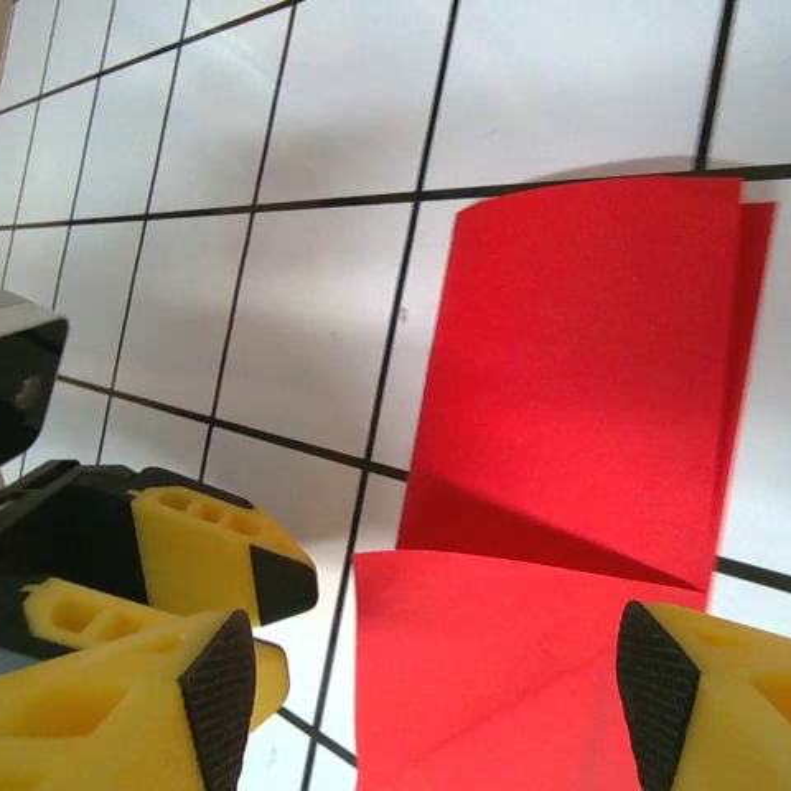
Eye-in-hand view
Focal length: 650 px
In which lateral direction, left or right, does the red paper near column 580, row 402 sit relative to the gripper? Right
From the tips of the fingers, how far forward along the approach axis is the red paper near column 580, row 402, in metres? 0.101 metres
